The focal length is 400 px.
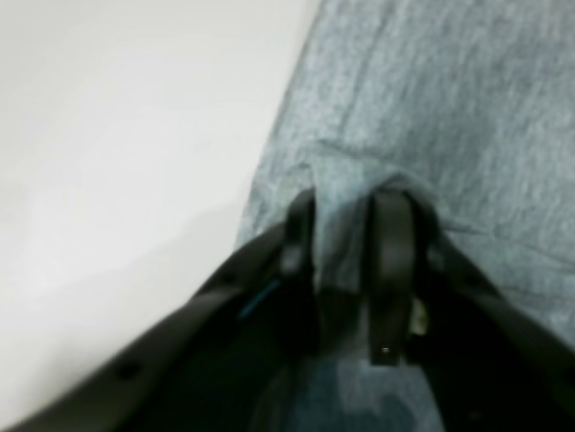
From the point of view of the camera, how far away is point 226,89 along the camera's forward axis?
144 mm

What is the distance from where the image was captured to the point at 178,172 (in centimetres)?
14.1

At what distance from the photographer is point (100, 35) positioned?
14.3 cm

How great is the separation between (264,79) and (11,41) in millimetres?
75

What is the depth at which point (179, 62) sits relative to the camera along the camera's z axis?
0.144 meters

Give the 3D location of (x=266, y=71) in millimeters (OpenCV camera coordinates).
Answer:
(-6, -49, 144)

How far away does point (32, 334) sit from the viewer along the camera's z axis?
0.134 m

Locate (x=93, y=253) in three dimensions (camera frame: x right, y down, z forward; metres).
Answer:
(-0.059, 0.012, 0.137)

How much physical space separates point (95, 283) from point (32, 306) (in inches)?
0.71

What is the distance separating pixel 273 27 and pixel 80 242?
9.3 cm

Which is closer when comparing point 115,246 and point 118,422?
point 118,422

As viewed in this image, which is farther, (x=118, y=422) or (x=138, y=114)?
(x=138, y=114)

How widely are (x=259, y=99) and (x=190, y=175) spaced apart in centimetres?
3.4

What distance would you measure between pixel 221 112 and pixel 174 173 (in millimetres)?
25

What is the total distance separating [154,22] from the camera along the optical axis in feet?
0.472

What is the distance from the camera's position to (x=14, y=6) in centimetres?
14.1

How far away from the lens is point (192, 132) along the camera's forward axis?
0.467 ft

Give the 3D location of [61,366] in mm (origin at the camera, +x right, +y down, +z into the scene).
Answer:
(-68, 46, 135)

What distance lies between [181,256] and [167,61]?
0.064 m

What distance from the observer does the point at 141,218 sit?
0.457ft
